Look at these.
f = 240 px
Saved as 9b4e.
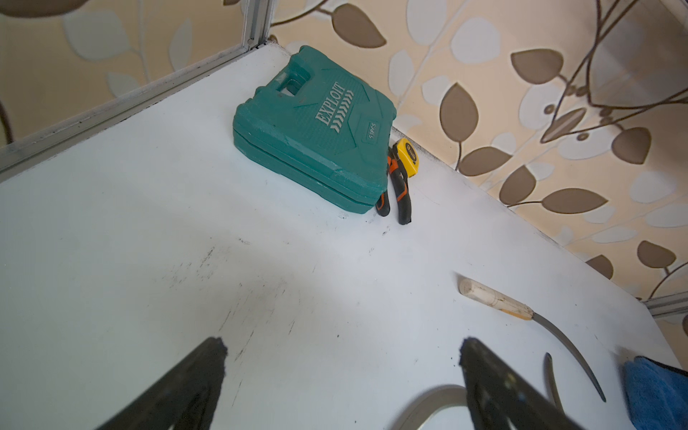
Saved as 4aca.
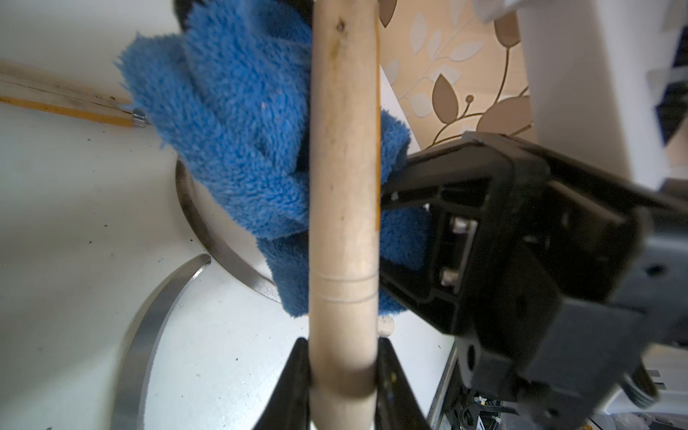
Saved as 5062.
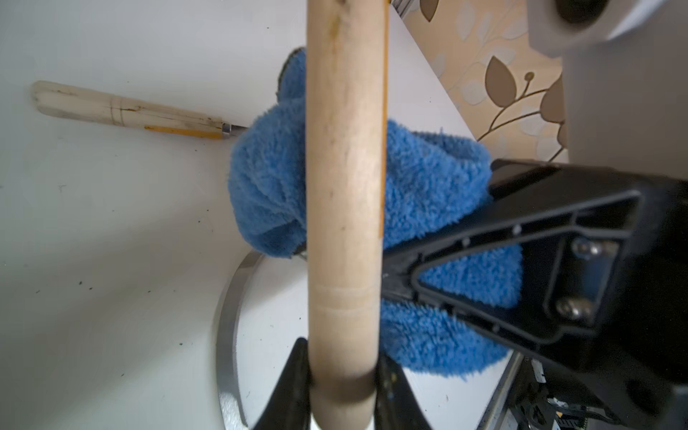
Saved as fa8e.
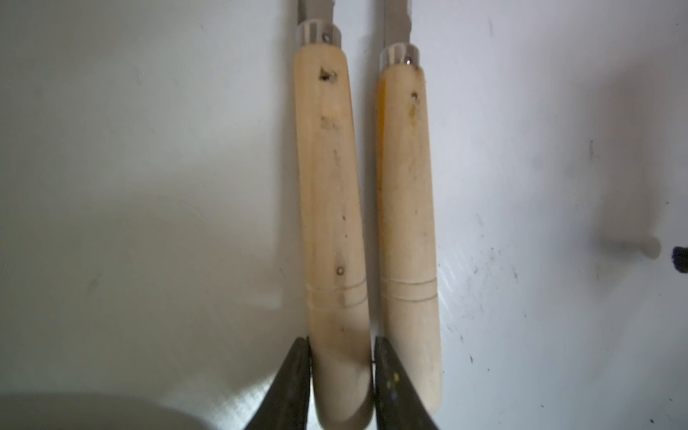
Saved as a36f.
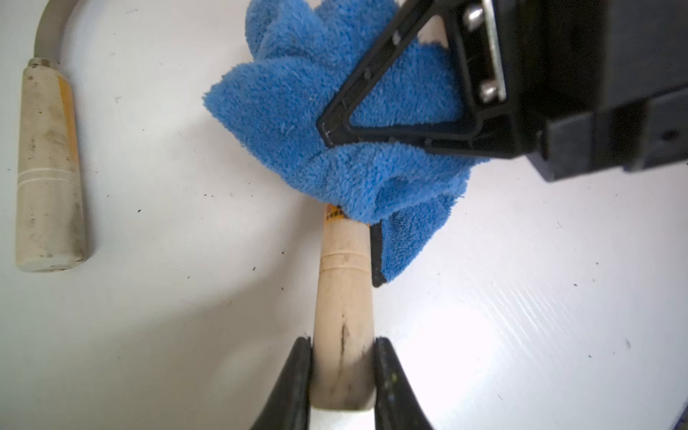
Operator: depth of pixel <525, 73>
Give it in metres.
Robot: 0.08 m.
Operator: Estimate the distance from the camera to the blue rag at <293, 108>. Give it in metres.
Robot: 0.11 m.
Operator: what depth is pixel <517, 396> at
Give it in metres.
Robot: 0.15 m.
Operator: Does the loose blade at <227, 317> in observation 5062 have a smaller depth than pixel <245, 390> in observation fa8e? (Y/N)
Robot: N.
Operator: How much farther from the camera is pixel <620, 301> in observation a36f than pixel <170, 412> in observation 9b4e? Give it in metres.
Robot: 0.12 m.
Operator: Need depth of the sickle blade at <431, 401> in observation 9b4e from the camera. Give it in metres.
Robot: 0.24 m.
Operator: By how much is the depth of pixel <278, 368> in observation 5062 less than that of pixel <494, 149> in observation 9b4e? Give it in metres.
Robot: 0.31 m.
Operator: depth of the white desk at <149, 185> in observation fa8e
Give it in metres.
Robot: 0.08 m.
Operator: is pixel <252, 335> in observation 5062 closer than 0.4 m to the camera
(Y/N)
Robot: Y.
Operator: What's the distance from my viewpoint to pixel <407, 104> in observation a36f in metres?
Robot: 0.10 m.
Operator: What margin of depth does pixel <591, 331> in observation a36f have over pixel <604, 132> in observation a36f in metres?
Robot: 0.10 m.
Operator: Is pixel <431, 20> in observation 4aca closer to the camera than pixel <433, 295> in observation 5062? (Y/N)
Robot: N.
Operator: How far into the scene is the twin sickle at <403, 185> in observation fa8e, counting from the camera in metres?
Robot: 0.09 m.
